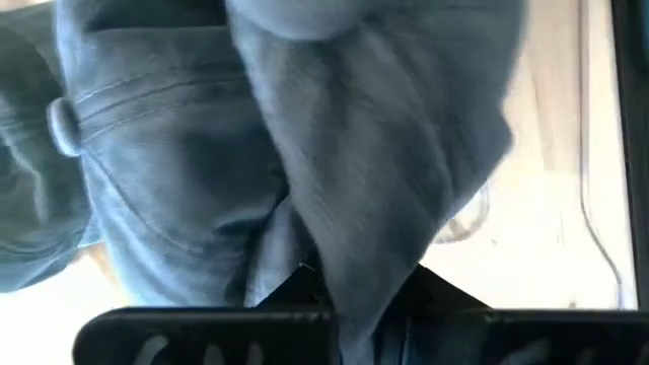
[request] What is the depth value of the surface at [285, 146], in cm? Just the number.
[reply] 9.1
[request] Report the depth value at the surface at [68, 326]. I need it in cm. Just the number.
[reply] 27.7
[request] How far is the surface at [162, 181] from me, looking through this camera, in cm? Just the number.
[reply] 8.9
